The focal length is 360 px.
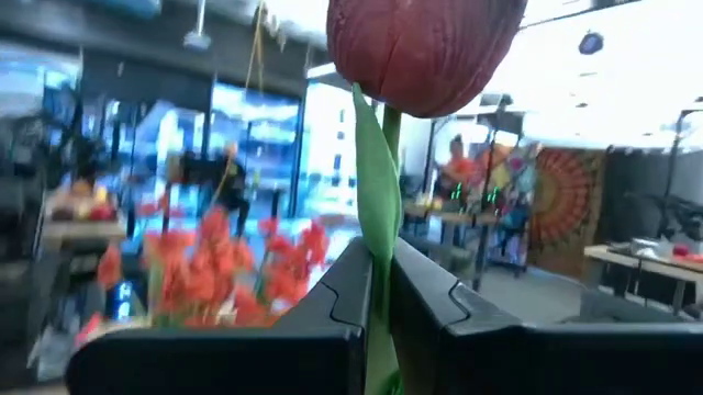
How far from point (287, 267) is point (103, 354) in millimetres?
460

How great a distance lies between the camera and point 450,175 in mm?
4353

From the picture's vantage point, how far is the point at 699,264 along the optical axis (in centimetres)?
200.1

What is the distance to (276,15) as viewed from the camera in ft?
14.644

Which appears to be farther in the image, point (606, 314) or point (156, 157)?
point (156, 157)

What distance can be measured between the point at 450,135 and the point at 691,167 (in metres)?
2.331

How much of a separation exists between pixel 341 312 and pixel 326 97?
5.417 metres

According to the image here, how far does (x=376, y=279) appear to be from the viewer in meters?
0.096

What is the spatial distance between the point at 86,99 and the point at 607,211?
18.964 feet

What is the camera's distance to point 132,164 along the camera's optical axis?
3.940 m

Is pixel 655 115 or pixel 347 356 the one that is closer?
pixel 347 356

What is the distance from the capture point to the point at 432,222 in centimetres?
382.9

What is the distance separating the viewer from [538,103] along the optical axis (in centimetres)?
452.2

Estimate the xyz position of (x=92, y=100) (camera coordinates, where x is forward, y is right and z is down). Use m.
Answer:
(3.772, -2.741, -0.992)

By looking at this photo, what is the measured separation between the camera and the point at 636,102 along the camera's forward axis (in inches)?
152.53

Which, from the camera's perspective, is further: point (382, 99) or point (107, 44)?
point (107, 44)

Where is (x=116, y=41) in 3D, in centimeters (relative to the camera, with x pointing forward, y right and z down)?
(383.0, -252.2, -165.1)
